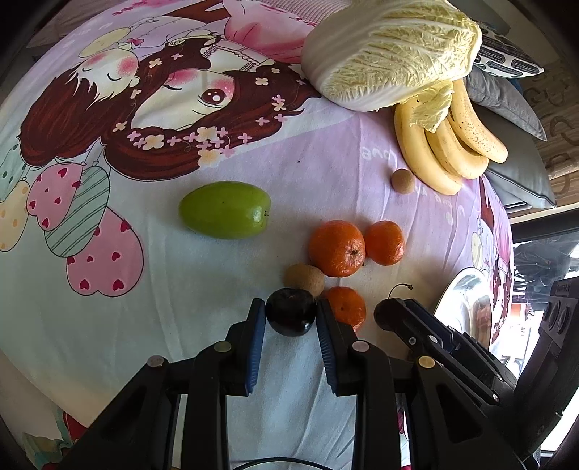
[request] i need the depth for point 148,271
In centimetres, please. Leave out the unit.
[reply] 12.0
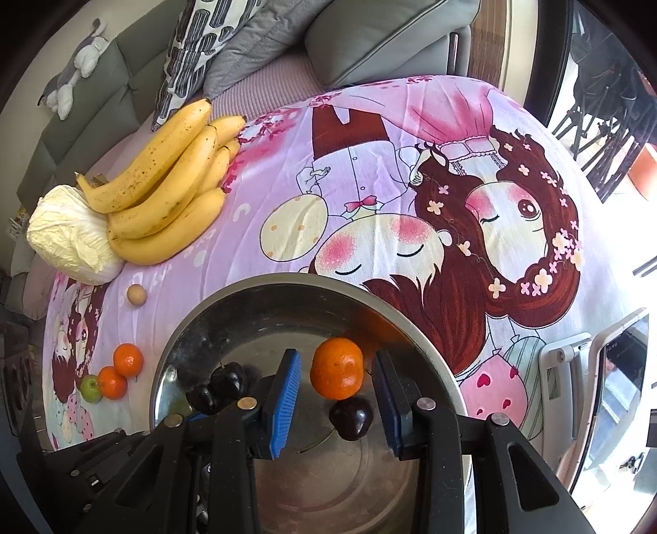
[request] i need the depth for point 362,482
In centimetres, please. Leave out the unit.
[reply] 13.2
